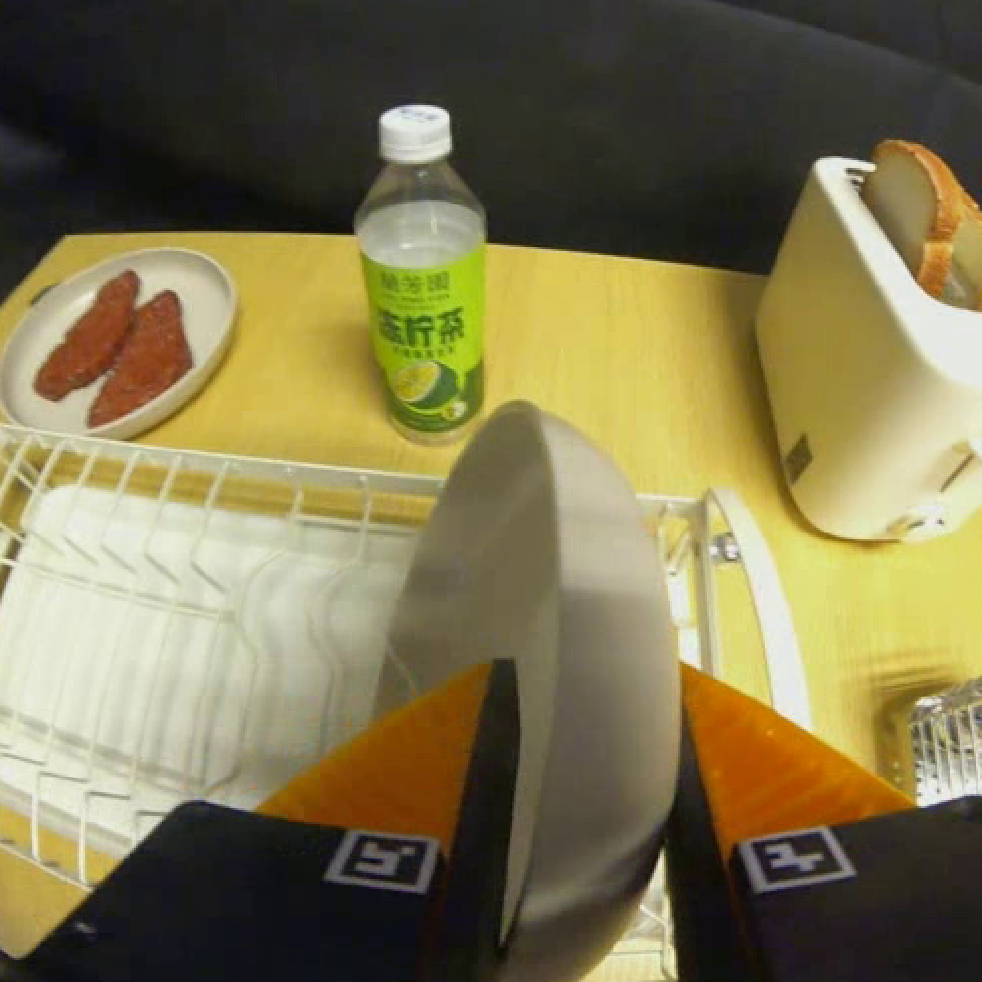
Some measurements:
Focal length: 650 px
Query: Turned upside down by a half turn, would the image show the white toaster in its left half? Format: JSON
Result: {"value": "yes"}
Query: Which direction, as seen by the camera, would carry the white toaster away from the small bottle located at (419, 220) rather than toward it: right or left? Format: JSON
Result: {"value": "right"}
